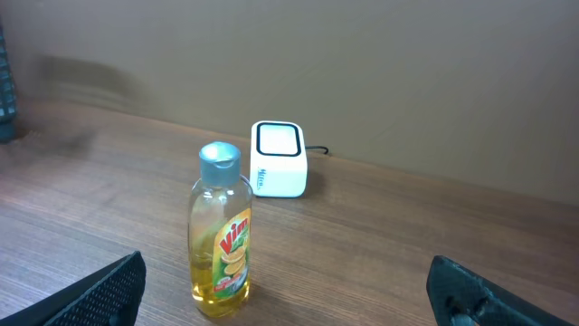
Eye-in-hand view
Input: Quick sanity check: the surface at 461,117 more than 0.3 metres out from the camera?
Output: Yes.
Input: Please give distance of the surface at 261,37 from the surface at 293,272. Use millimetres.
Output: 455 millimetres.
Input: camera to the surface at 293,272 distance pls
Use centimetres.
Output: 33.5 centimetres.
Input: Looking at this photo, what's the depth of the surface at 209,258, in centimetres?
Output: 24.3 centimetres.
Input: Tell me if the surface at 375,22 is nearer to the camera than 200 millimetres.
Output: No.
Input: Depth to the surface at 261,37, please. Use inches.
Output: 23.1 inches.
